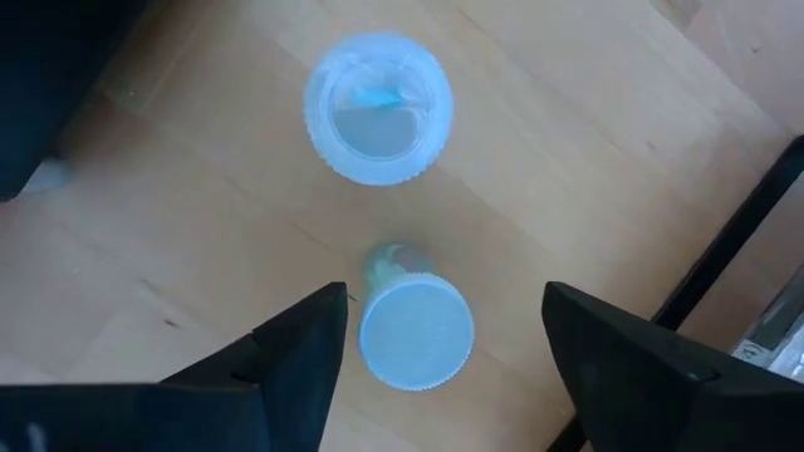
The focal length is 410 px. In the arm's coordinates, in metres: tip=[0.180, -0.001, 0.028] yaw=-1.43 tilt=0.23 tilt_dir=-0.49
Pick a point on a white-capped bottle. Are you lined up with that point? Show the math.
White-capped bottle: pixel (417, 332)
Going straight down, the gripper lands at: (443, 300)
Gap right in the image: about -0.010 m
Gap up in the image: about -0.002 m
Image right, in the arm's axes = (cos(yaw), sin(yaw)) = (cos(-1.43), sin(-1.43)) = (0.140, -0.990)
Image up, in the arm's axes = (-sin(yaw), cos(yaw)) = (0.990, 0.140)
Move = gap right * image right + gap up * image up = -0.010 * (0.140, -0.990) + (-0.002) * (0.990, 0.140) = (-0.003, 0.010) m
Target = tip + move = (0.180, -0.001) + (-0.003, 0.010) = (0.177, 0.009) m
Distance to move = sqrt((-0.003)^2 + 0.010^2) = 0.010 m
Lined up (within 0.02 m)? 0.010 < 0.02, so yes
